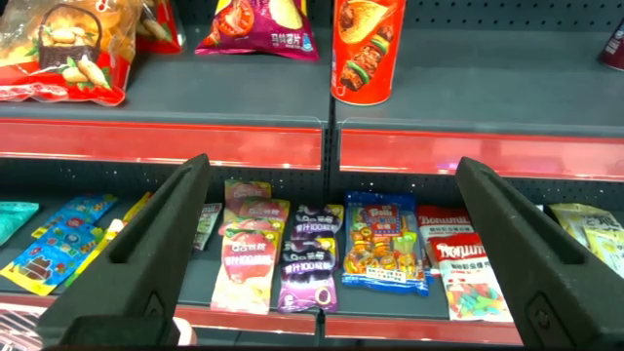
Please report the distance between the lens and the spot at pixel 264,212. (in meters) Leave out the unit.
0.718
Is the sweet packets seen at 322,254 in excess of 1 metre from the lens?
no
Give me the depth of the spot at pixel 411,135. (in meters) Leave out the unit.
0.296
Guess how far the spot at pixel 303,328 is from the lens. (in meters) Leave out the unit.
0.586
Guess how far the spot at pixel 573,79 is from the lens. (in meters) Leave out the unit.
0.386
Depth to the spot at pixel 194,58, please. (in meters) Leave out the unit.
0.435
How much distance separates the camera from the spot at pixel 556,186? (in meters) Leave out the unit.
0.764
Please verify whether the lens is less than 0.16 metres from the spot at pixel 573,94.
no
